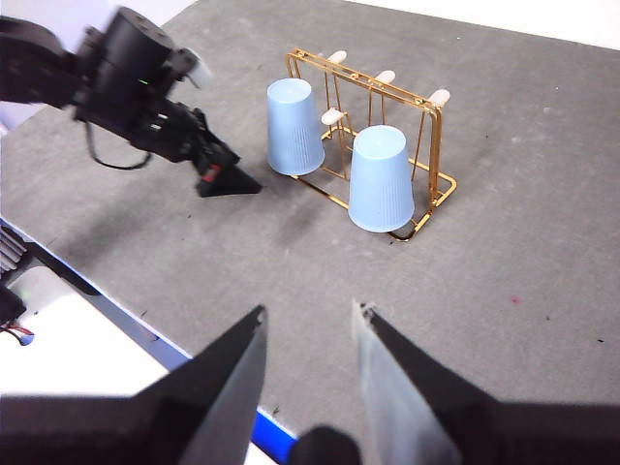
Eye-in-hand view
**Q: lateral offset of the light blue cup at (295, 145) from the end effector's fingertips.
Options: right: 0.027 metres | left: 0.027 metres**
left: 0.027 metres

**How far must the jaws travel forward to reach the level of the light blue cup at (295, 145)?
Options: 1.561 metres | 1.022 metres | 0.438 metres | 0.669 metres**
0.438 metres

